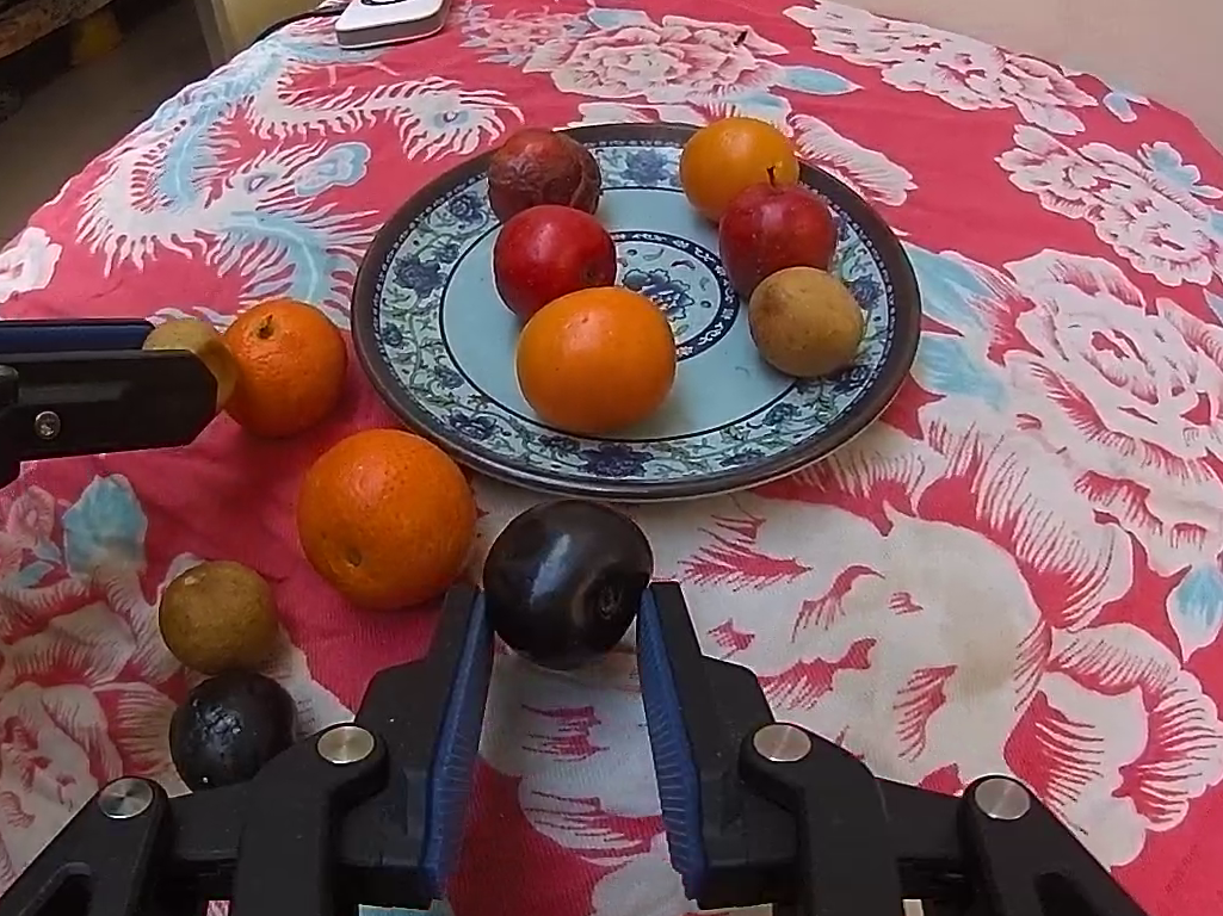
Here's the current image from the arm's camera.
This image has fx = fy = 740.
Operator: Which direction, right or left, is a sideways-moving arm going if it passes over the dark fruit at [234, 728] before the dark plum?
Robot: right
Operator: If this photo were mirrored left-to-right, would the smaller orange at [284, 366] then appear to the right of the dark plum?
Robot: yes
